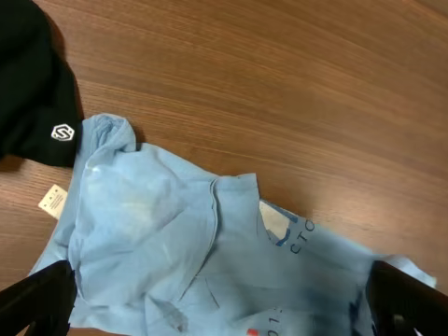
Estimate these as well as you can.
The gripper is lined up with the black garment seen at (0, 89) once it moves 189 mm left and 21 mm up.
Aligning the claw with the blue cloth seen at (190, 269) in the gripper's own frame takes 34 mm left and 163 mm down.
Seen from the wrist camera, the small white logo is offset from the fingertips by 150 mm left.
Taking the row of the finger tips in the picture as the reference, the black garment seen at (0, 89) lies above it.
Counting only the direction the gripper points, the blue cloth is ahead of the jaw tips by 169 mm.
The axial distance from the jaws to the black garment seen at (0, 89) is 187 mm.
